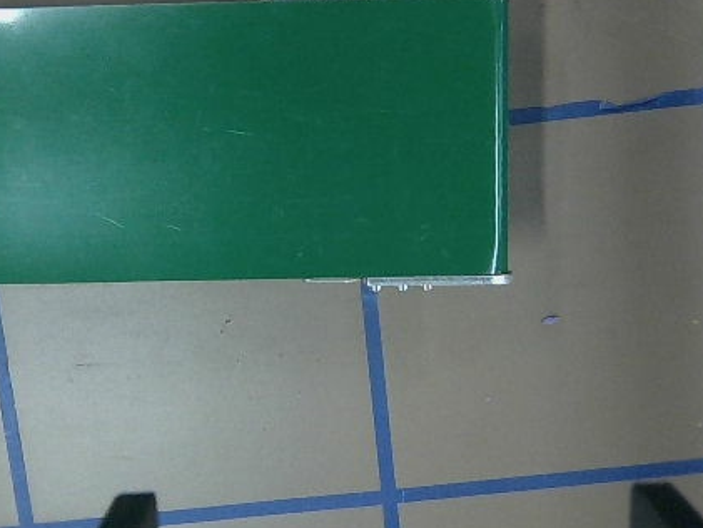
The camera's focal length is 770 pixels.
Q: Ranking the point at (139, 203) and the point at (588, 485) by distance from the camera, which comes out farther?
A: The point at (588, 485)
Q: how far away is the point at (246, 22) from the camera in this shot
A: Approx. 15.8 inches
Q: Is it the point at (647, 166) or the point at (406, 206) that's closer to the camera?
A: The point at (406, 206)
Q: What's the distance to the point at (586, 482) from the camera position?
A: Approx. 20.7 inches
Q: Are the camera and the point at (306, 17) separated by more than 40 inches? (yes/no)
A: No
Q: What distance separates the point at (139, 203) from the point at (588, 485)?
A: Approx. 13.5 inches
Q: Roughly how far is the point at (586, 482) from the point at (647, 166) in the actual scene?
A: Approx. 8.3 inches
